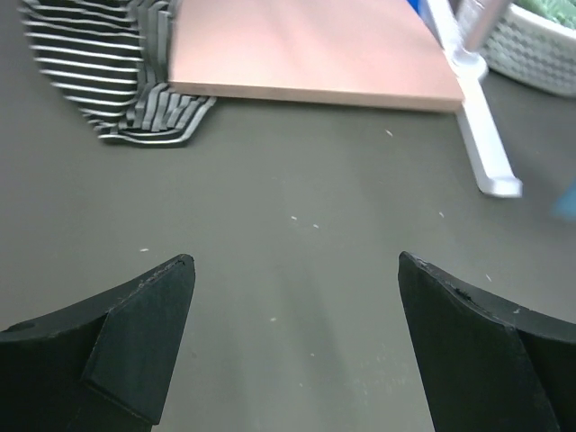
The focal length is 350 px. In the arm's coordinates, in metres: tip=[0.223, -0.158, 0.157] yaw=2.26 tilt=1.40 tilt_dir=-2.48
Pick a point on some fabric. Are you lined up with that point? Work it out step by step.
Fabric: pixel (101, 49)
Where the gripper would land, going straight down: (267, 333)
Offset right in the image ≈ -0.155 m
Offset up in the image ≈ 0.204 m
Image right, in the arm's axes = (cos(yaw), sin(yaw)) = (cos(2.26), sin(2.26)) = (-0.636, 0.772)
Image up, in the arm's axes = (-sin(yaw), cos(yaw)) = (-0.772, -0.636)
Move = offset right · image right + offset up · image up = -0.155 · (-0.636, 0.772) + 0.204 · (-0.772, -0.636) = (-0.059, -0.249) m
Target = tip + move = (0.223, -0.158) + (-0.059, -0.249) = (0.164, -0.407) m
Distance to move = √((-0.059)² + (-0.249)²) = 0.256 m
Lined up (within 0.02 m)? 0.256 ≥ 0.02, so no
